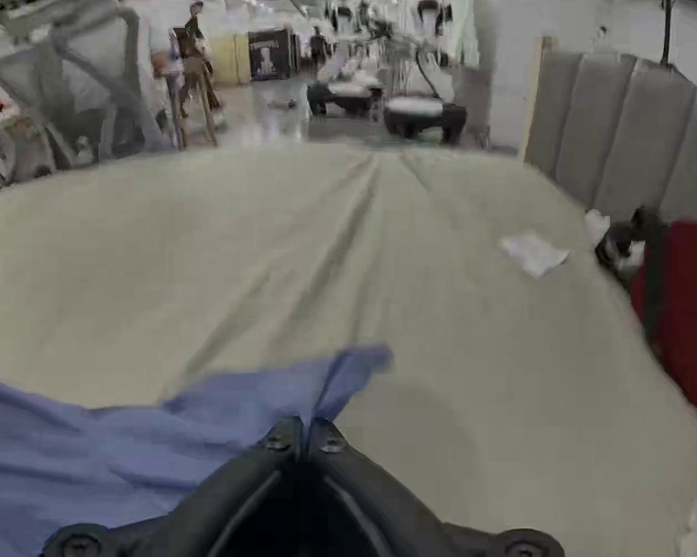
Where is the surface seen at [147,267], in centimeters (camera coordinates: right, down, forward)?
(-27.2, -1.6, 37.0)

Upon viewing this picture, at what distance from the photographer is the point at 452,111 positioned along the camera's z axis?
2.32m

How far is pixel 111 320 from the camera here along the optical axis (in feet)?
0.96

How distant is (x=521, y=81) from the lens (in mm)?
2130

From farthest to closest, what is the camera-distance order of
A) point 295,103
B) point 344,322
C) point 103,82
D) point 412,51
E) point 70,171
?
1. point 295,103
2. point 412,51
3. point 70,171
4. point 103,82
5. point 344,322

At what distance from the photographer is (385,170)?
25.62 inches

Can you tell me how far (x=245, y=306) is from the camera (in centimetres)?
32.6

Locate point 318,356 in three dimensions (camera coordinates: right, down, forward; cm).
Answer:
(-2.7, 7.2, 28.4)

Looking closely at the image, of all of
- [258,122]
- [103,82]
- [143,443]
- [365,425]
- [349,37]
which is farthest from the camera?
[258,122]

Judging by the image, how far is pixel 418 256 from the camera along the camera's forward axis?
0.41m

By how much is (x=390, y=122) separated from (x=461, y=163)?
2.06 metres

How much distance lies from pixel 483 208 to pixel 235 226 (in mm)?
427

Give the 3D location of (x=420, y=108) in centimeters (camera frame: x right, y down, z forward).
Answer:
(62.0, -139.7, 234.4)

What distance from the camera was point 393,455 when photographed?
8.53 inches

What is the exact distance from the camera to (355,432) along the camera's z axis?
22.9 centimetres

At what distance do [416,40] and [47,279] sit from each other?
2.70 m

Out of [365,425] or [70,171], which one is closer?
[365,425]

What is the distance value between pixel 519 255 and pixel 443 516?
36.5 cm

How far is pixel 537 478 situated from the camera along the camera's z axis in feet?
0.65

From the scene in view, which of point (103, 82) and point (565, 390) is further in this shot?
point (103, 82)

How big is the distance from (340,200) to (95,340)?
1.386 ft

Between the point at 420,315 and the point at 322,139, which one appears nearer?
the point at 420,315

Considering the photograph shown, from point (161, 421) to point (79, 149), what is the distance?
1033mm
